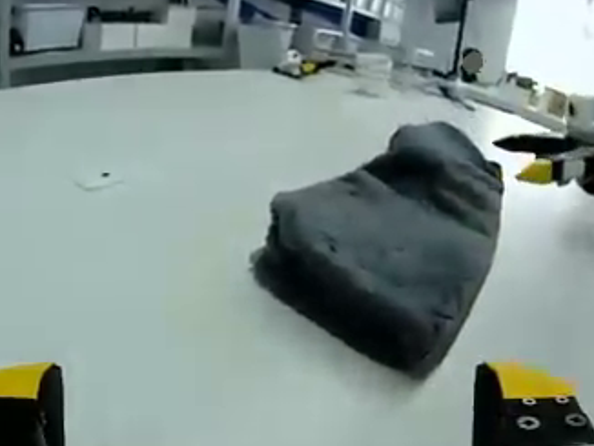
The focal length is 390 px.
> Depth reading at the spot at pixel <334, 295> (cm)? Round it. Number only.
23
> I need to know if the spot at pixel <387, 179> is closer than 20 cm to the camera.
no
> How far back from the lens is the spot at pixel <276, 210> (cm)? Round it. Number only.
25
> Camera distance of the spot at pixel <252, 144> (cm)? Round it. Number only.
52
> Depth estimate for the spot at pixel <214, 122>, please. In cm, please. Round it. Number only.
59
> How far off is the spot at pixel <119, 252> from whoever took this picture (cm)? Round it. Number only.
26
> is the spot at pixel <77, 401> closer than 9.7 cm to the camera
no
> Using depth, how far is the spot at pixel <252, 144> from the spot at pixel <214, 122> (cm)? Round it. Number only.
11
